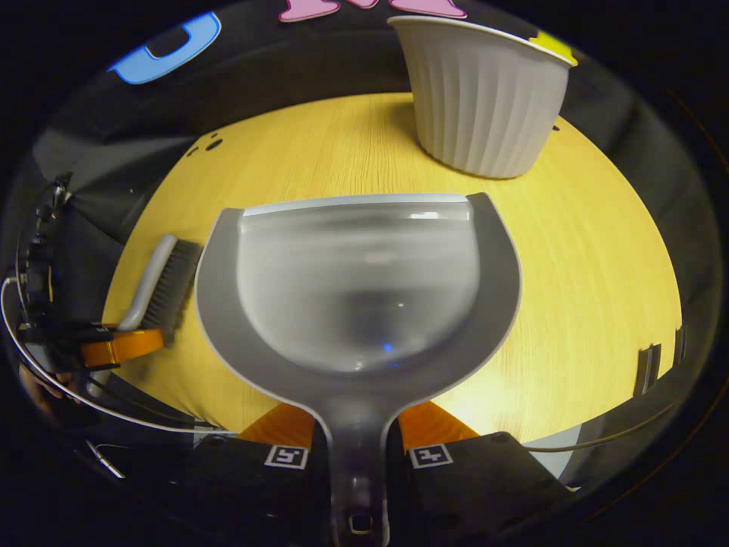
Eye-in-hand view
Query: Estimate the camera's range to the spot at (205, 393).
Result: 19.1 centimeters
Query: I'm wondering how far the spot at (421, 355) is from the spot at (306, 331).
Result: 7.8 centimeters
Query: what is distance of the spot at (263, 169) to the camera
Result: 33.8 centimeters
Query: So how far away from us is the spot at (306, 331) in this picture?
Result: 15.7 centimeters
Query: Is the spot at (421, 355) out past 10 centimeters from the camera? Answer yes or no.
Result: Yes
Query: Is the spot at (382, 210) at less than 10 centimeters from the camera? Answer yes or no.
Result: No
